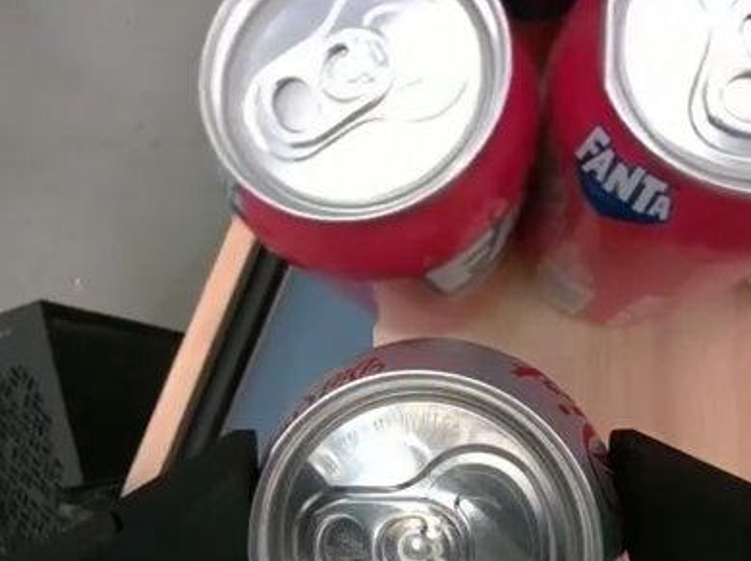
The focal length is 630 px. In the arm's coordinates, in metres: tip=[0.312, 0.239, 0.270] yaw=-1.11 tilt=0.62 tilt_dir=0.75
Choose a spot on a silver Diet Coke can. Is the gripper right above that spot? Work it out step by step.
Silver Diet Coke can: at (429, 509)
Going straight down, the gripper lands at: (433, 459)
Error right in the image ≈ 0.000 m
Error up in the image ≈ -0.008 m
Image right, in the arm's axes = (cos(yaw), sin(yaw)) = (cos(-1.11), sin(-1.11)) = (0.445, -0.896)
Image up, in the arm's axes = (-sin(yaw), cos(yaw)) = (0.896, 0.445)
Move = error right × image right + error up × image up = 0.000 × (0.445, -0.896) + (-0.008) × (0.896, 0.445) = (-0.007, -0.004) m
Goal = tip + move = (0.312, 0.239) + (-0.007, -0.004) = (0.305, 0.235) m
Length of the move = √((-0.007)² + (-0.004)²) = 0.008 m
Lined up (within 0.02 m)? 0.008 < 0.02, so yes
